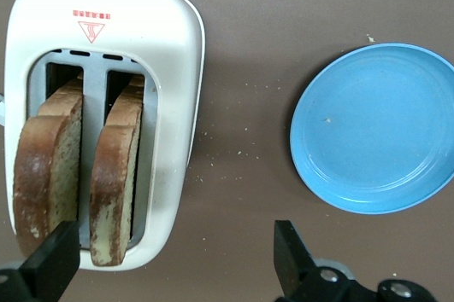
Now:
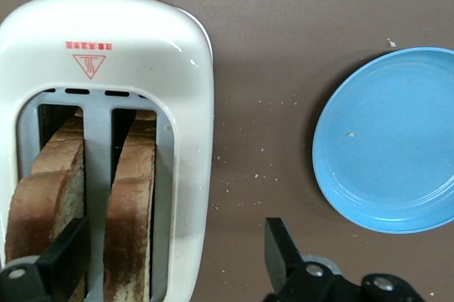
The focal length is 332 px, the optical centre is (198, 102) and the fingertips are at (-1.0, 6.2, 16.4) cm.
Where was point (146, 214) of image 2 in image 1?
[127, 151]
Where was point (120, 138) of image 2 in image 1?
[113, 97]
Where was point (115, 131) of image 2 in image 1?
[110, 91]
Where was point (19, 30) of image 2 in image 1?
out of view
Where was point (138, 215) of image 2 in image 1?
[121, 151]
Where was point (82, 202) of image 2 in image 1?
[78, 148]
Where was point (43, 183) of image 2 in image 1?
[46, 122]
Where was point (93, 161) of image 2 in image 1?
[89, 114]
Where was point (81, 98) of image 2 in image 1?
[83, 59]
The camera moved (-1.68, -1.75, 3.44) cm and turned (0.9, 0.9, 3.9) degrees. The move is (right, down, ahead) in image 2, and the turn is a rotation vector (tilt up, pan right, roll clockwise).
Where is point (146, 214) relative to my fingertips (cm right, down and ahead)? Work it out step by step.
In image 1: (127, 151)
Lens distortion: small
Without the rotation = (127, 151) rotated by (-0.9, -0.9, -3.9) degrees = (125, 161)
Parallax in y = 161 − 214 = -53 px
Pixels from centre = 161 − 102 = 59 px
Depth = (focal length × move down − pixels from centre × move ahead) / parallax = (332 × (-1.75) − 59 × 3.44) / (-53) = (-581 − 202.96) / (-53) = -783.96 / (-53) = 14.8 cm
Right of the camera = (x − centre x) × depth / focal length = (146 − 198) × 14.8 / 332 = -2.3 cm
Down from the camera = (y − centre y) × depth / focal length = (214 − 102) × 14.8 / 332 = 5.0 cm
From the fingertips = (right, down, depth) − fingertips = (-2.3, 5.0, 14.8) − (-1.0, 6.2, 16.4) = (-1.3, -1.2, -1.6) cm
Between the fingers? maybe
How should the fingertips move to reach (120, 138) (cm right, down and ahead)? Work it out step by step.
In image 1: (113, 97)
Lens distortion: small
Without the rotation = (113, 97) rotated by (-0.9, -0.9, -3.9) degrees = (107, 108)
Parallax in y = 108 − 138 = -30 px
Pixels from centre = 108 − 102 = 6 px
Depth = (focal length × move down − pixels from centre × move ahead) / parallax = (332 × (-1.75) − 6 × 3.44) / (-30) = (-581 − 20.64) / (-30) = -601.64 / (-30) = 20.1 cm
Right of the camera = (x − centre x) × depth / focal length = (120 − 198) × 20.1 / 332 = -4.7 cm
Down from the camera = (y − centre y) × depth / focal length = (138 − 102) × 20.1 / 332 = 2.2 cm
From the fingertips = (right, down, depth) − fingertips = (-4.7, 2.2, 20.1) − (-1.0, 6.2, 16.4) = (-3.7, -4.0, 3.7) cm
Between the fingers? no
